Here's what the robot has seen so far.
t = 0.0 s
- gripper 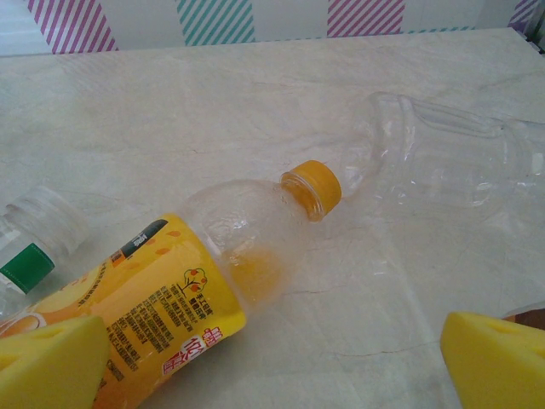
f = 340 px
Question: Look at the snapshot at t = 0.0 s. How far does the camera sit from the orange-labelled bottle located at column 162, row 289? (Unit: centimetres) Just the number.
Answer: 12.2

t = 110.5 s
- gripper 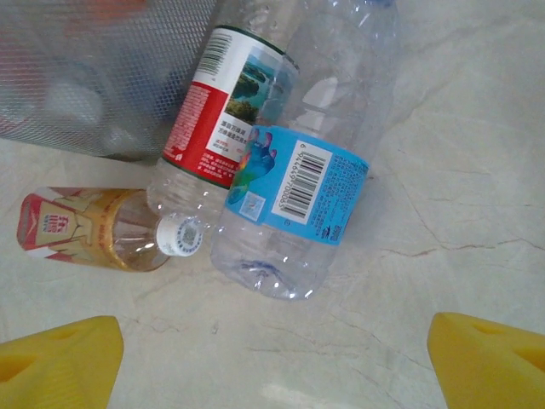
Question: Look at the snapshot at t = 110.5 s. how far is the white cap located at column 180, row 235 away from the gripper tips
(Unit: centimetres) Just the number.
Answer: 14.8

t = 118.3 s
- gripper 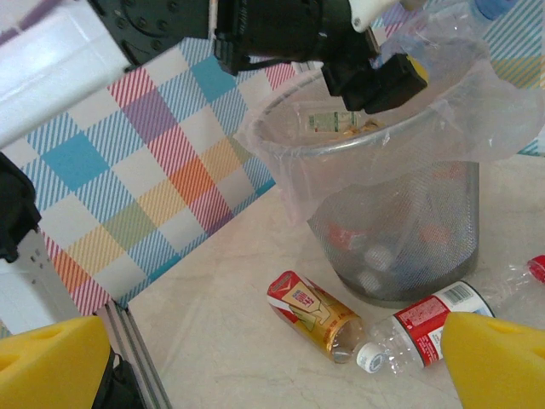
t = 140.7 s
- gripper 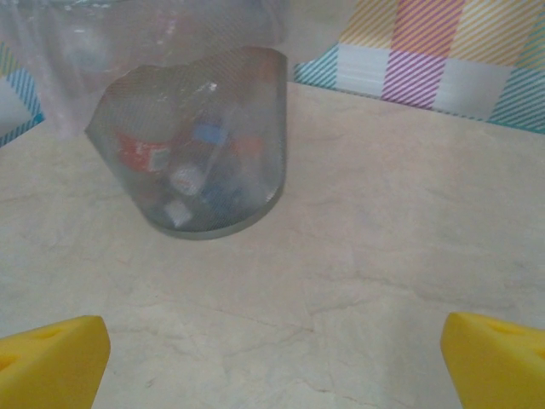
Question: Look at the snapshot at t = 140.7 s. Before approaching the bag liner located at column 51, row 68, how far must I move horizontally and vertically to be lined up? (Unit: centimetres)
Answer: 14.8 left, 5.7 up

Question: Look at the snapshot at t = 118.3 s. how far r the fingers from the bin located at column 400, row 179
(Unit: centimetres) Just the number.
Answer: 26.9

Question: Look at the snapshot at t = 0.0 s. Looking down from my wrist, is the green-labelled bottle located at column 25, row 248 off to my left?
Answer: yes

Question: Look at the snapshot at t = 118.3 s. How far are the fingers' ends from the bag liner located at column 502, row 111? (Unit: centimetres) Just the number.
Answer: 30.5

